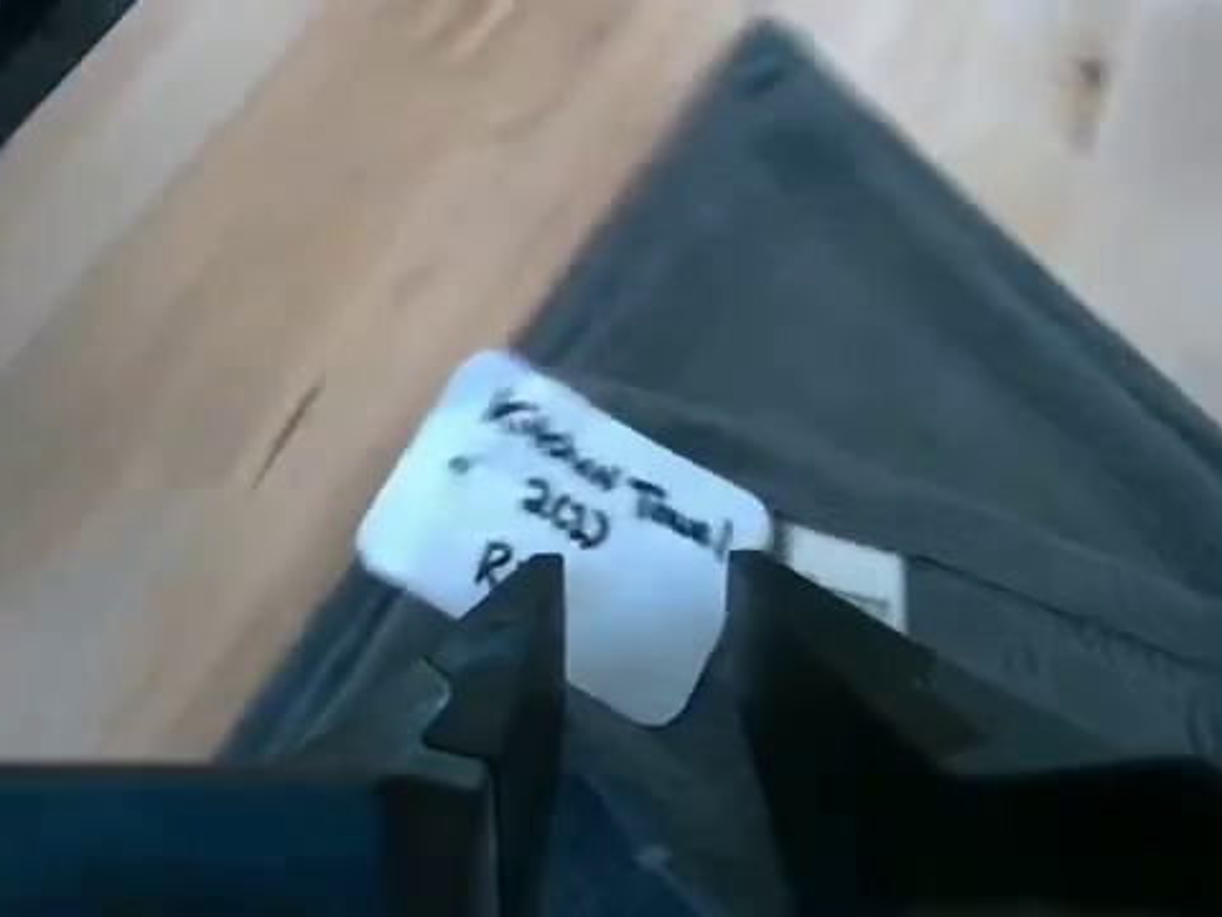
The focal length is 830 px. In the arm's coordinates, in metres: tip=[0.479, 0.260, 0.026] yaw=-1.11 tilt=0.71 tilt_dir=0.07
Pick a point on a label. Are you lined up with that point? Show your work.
Label: pixel (622, 599)
Spot straight below the gripper: (580, 620)
Gap right in the picture ≈ 0.007 m
Gap up in the picture ≈ 0.003 m
Picture right, in the arm's axes = (cos(yaw), sin(yaw)) = (cos(-1.11), sin(-1.11)) = (0.445, -0.896)
Picture up, in the arm's axes = (-sin(yaw), cos(yaw)) = (0.896, 0.445)
Move = gap right × picture right + gap up × picture up = 0.007 × (0.445, -0.896) + 0.003 × (0.896, 0.445) = (0.006, -0.005) m
Target = tip + move = (0.479, 0.260) + (0.006, -0.005) = (0.485, 0.255) m
Length of the move = √(0.006² + (-0.005)²) = 0.008 m
Lined up (within 0.02 m)? 0.008 < 0.02, so yes
